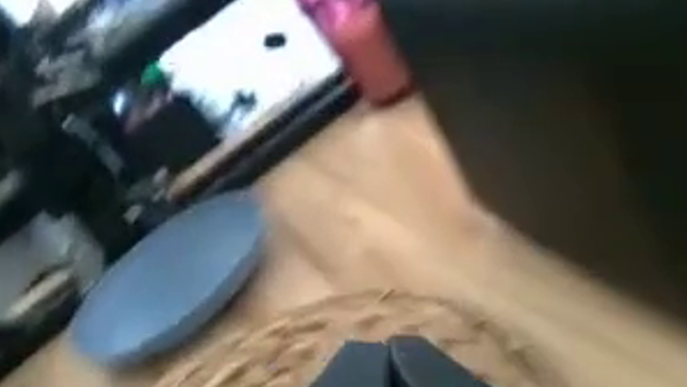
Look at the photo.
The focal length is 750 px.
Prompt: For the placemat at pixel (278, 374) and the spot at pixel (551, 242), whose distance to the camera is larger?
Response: placemat at pixel (278, 374)

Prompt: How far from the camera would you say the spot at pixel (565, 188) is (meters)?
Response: 0.338

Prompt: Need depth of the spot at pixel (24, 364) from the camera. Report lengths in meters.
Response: 0.713

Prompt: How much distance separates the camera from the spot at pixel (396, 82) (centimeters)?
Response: 72.8

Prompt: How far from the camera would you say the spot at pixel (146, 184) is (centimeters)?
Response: 77.4

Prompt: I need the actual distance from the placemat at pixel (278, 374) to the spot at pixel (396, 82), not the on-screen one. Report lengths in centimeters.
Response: 35.9

